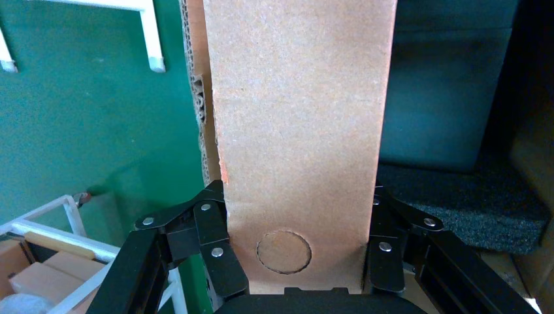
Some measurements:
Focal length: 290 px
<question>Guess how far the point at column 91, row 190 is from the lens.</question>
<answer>approximately 43.1 in</answer>
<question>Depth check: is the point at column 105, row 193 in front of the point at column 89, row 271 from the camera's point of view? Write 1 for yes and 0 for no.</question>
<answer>0</answer>
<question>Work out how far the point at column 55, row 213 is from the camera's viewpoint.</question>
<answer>approximately 41.5 in</answer>
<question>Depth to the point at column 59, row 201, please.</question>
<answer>approximately 39.7 in</answer>
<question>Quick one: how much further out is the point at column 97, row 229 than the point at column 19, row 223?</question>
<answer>approximately 12.4 in</answer>
